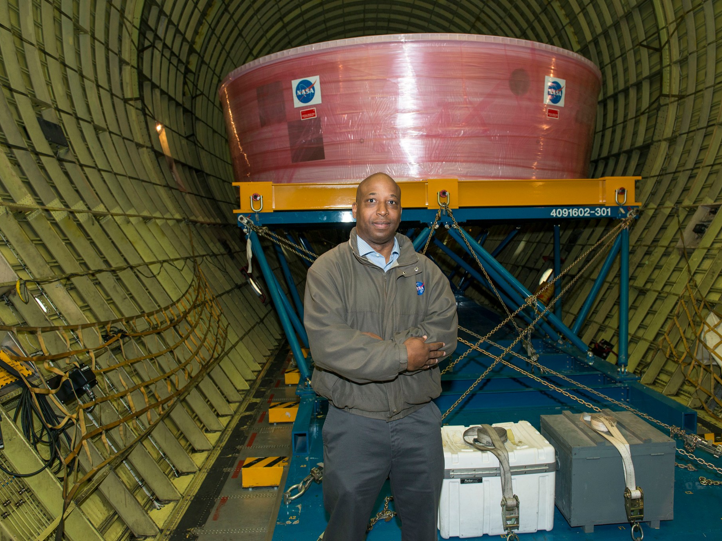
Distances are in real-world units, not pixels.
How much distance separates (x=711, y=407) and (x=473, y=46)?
16.1 feet

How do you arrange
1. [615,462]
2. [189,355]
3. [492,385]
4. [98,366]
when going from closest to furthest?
1. [615,462]
2. [98,366]
3. [492,385]
4. [189,355]

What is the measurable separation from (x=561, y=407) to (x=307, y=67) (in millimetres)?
4319

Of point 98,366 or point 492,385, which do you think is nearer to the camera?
point 98,366

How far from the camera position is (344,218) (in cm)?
508

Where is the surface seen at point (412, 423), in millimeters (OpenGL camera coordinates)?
(260, -761, -2450)

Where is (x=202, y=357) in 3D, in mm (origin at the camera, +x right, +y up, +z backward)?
(-2082, -1148, -6571)

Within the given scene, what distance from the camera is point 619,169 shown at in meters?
9.56

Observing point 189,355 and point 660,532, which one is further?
point 189,355

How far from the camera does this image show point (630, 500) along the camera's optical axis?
305cm

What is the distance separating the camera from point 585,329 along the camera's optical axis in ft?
27.4

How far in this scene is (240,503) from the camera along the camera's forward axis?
4.61 metres

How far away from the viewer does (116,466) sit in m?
4.23

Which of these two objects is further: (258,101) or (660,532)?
(258,101)

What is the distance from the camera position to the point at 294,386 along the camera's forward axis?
763 centimetres

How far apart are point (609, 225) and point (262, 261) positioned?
6.58m

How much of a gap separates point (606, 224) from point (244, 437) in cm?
716

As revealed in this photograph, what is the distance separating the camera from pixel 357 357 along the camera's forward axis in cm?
226

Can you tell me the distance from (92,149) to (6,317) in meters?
3.23

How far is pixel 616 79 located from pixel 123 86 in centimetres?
894

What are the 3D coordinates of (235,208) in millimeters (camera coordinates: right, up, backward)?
(-3313, 1641, -13129)

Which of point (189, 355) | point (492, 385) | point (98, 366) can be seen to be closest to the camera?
point (98, 366)

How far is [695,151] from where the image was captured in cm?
742
